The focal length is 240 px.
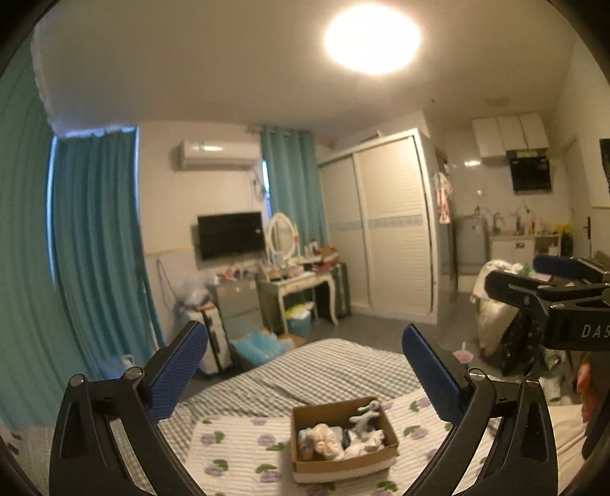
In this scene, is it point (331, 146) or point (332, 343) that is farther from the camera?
point (331, 146)

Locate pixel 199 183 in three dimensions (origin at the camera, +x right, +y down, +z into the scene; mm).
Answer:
(-1004, -706, 2059)

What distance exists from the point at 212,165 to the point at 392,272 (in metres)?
2.201

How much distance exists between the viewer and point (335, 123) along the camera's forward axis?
2712 mm

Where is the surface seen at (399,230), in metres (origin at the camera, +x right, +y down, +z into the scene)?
(1.001, -0.269, 2.283)

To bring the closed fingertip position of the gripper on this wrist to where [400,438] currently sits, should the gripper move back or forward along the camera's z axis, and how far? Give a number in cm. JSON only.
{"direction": "forward", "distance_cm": 28.4}

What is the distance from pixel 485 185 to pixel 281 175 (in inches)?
114.67

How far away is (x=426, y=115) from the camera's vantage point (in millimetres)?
2342

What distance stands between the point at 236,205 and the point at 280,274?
2.772 feet

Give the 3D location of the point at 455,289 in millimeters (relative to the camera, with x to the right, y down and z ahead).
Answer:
(2155, 471, 2780)

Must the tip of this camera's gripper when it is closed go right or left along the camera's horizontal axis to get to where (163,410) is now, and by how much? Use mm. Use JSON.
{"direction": "left", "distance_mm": 52}

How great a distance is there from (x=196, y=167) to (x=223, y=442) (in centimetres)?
225.1

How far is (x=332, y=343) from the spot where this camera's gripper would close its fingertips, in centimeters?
89.5

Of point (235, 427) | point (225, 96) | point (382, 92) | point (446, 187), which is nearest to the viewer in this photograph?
point (235, 427)

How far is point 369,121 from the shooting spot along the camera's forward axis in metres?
2.667

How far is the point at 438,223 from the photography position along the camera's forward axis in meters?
2.103

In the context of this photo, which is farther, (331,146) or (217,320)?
(331,146)

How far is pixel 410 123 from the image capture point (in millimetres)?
2448

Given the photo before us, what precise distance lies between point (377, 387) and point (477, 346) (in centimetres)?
156.2

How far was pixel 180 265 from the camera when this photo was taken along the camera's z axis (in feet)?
6.346

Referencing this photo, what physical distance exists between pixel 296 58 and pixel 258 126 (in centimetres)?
120.5

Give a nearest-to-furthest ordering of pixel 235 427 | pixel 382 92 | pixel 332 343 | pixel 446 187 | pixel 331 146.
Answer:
pixel 235 427 < pixel 332 343 < pixel 382 92 < pixel 446 187 < pixel 331 146

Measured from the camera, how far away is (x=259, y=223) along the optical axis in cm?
242.6

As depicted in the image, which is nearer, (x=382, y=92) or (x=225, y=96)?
(x=225, y=96)

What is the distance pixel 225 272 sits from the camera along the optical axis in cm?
216.1

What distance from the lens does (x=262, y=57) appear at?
1.275 m

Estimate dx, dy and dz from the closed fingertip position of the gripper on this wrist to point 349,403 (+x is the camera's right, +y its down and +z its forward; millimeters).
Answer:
(116, 327, 358)
